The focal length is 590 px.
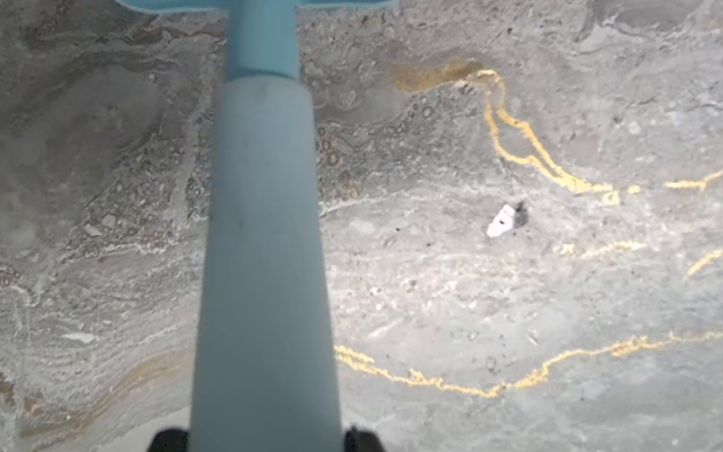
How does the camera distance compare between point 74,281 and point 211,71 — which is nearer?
point 211,71

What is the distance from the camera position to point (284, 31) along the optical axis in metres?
0.10

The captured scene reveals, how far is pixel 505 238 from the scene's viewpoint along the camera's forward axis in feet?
0.62

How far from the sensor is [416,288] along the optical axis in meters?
0.20

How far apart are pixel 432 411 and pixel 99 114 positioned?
0.468 ft

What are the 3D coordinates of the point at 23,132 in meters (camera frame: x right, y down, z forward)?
(-0.115, -0.030, 0.183)

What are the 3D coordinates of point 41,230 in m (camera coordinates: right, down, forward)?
(-0.112, 0.001, 0.193)

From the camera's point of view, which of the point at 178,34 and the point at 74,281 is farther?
the point at 74,281

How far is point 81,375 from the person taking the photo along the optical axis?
20.9 cm

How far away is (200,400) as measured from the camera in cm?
8.4

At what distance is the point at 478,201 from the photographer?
0.610 feet

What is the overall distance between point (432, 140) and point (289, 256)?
0.10 meters

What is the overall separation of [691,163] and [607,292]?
0.04m

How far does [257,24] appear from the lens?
0.10m

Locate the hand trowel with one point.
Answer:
(261, 150)

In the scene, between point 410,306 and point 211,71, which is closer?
point 211,71

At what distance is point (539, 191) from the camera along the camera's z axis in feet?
0.60

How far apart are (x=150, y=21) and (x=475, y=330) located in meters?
0.14
